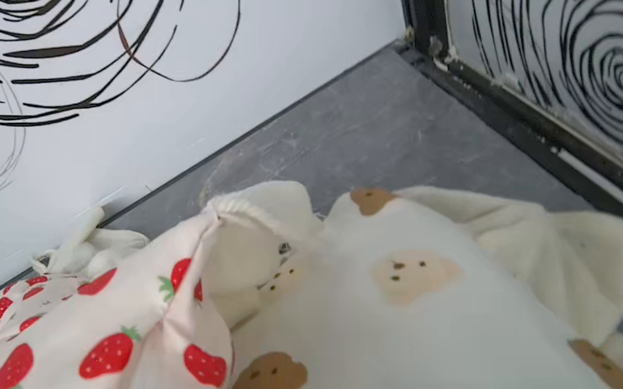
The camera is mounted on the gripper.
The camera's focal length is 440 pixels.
closer one (the spot at pixel (x=550, y=104), the spot at pixel (x=440, y=69)): The spot at pixel (x=550, y=104).
measured depth of the spot at pixel (x=444, y=28): 51.0 centimeters.
real distance the spot at pixel (x=487, y=94) to the spot at pixel (x=550, y=104): 6.1 centimeters.
the spot at pixel (x=501, y=96) camera distance: 44.7 centimeters.
camera range to the spot at pixel (x=487, y=94): 46.0 centimeters.
the spot at pixel (x=166, y=34) depth from viewpoint: 43.7 centimeters.
the spot at pixel (x=353, y=115) to the spot at pixel (x=444, y=28) straight line: 14.5 centimeters.
